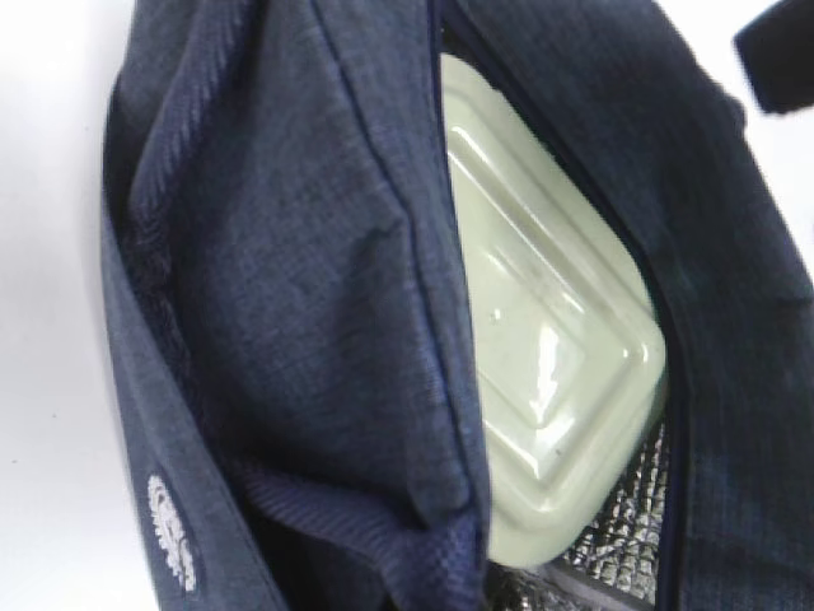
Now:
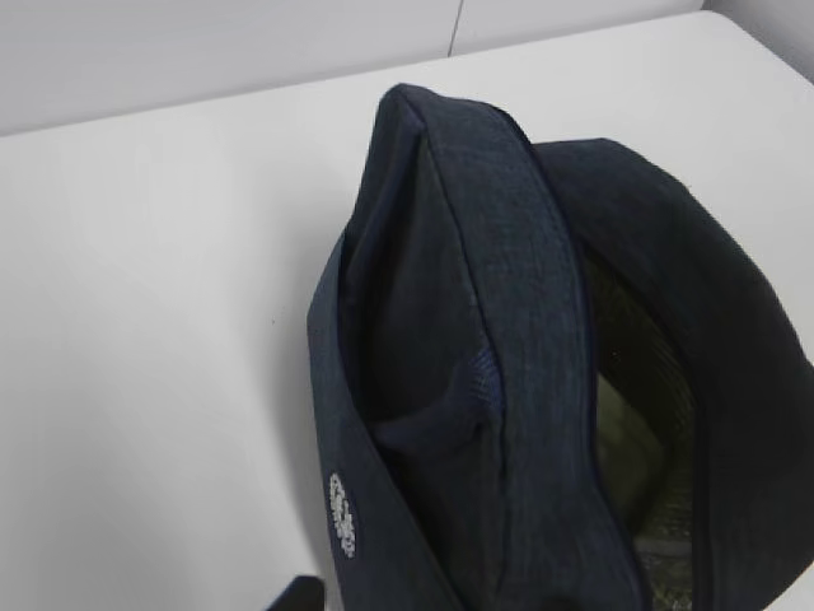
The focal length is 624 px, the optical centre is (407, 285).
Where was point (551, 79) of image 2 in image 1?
out of view
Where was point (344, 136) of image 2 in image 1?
out of view
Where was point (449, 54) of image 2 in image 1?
out of view
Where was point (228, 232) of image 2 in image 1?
out of view
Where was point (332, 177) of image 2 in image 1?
out of view
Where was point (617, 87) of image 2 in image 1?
out of view
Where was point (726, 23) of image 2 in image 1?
out of view
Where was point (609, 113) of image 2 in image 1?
out of view
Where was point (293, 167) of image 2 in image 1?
out of view
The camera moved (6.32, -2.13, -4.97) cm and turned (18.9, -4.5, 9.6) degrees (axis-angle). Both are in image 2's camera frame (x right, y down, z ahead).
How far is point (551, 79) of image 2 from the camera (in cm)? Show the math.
Same point in image 1: out of view, so can't triangulate
Estimated depth ~ 63.2 cm
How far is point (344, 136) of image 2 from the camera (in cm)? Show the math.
Same point in image 1: out of view, so can't triangulate
Estimated depth ~ 52.1 cm
